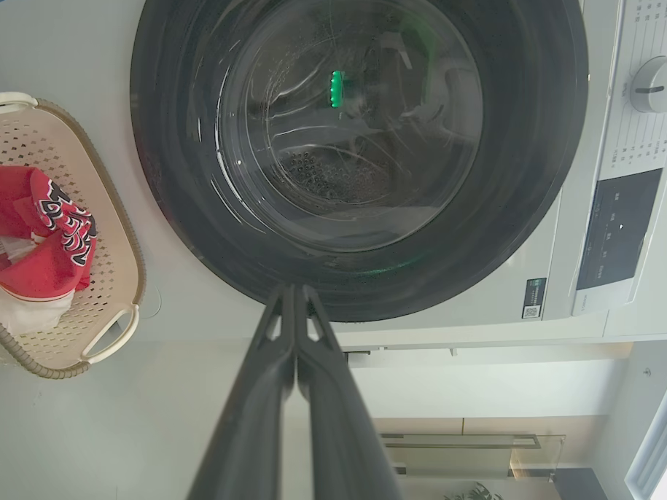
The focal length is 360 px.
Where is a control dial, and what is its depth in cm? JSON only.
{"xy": [664, 79], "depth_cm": 29.6}
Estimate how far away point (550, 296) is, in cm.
41.6
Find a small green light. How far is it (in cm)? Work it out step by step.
Location: (337, 73)
Edge pixels: (336, 71), (336, 108)
Size in pixels = 108 - 71 = 37 px
True size ≈ 4.1 cm
Depth = focal length · true size / size in pixels = 360 · 4.1 / 37 = 39.9 cm
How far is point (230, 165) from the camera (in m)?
0.440
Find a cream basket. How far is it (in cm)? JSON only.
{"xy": [10, 126], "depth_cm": 38.3}
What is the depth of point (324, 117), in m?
0.435
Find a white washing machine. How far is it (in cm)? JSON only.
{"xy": [385, 141], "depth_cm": 42.8}
